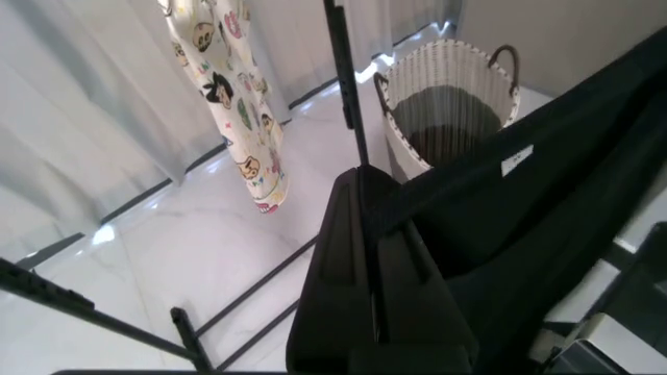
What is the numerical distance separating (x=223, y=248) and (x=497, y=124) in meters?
1.004

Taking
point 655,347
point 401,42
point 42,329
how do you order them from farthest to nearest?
point 401,42 > point 42,329 > point 655,347

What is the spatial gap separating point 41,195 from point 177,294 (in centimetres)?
64.6

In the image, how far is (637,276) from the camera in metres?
0.483

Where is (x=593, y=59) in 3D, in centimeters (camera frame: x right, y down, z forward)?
(95.6, -47.1, 121.2)

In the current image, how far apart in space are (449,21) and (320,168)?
122.0 centimetres

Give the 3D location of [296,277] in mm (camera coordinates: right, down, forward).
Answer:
(-114, 295, 1124)

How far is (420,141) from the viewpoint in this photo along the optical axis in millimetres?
1241

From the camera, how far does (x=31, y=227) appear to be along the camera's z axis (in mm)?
1290

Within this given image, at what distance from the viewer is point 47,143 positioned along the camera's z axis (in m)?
1.179

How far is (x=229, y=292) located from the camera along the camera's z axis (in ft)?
3.724

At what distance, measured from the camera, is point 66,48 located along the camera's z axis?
1059mm

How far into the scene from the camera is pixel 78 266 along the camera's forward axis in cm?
132.2

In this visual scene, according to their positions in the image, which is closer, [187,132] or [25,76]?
[25,76]

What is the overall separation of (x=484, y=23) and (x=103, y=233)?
1.863 m

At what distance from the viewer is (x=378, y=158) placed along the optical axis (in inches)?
54.82

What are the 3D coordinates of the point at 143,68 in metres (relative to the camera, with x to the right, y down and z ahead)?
(-0.688, -0.445, 1.229)

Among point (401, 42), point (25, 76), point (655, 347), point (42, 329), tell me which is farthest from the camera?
point (401, 42)

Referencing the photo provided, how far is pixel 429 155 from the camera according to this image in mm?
1294

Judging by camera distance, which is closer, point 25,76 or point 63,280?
point 25,76

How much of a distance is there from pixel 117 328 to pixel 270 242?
0.573 metres

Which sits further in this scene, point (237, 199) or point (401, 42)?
point (401, 42)

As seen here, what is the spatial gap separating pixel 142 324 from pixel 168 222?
409mm
